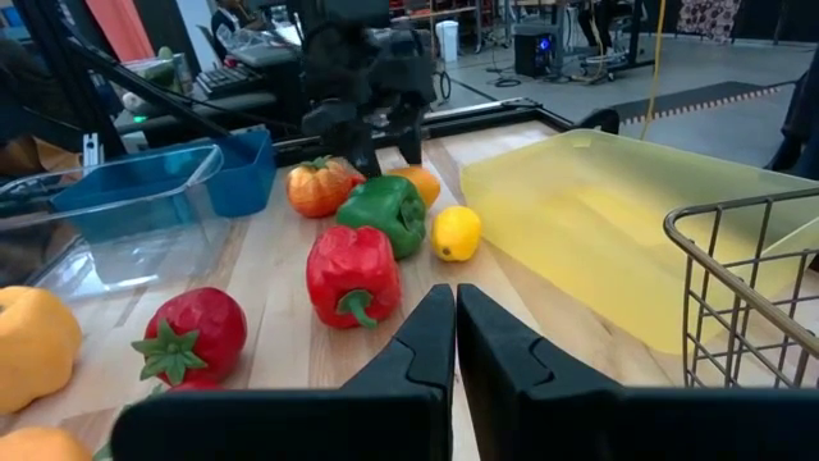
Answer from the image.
(1) Going sideways from the left border of the picture to the green pepper seen at 385,206, would the path cross the red tomato seen at 192,345's horizontal position? Answer in JSON.
Solution: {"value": "yes"}
(2) Is a leftward move in the image the correct choice for getting from the red tomato seen at 192,345 to the red pepper seen at 353,287? Answer in JSON.
Solution: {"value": "no"}
